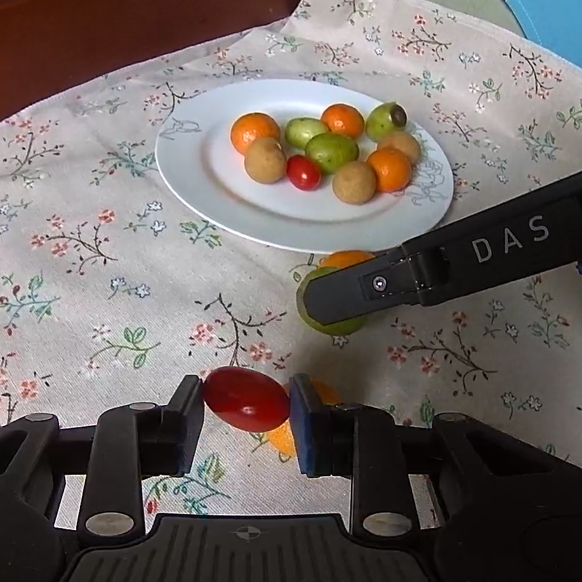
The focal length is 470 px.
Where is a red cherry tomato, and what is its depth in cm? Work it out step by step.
Location: (245, 398)
Endpoints: (236, 428), (255, 371)
Apparent size = sqrt((255 - 236)**2 + (428 - 371)**2) = 60 px
Physical size ~ 1.9 cm
Depth = focal length * physical size / apparent size = 470 * 1.9 / 60 = 14.9 cm
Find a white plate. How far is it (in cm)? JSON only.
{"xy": [185, 164], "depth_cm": 29.7}
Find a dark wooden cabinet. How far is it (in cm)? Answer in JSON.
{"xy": [84, 18], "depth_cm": 32.9}
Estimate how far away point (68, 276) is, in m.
0.25
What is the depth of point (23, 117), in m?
0.34
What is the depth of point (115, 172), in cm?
30.7
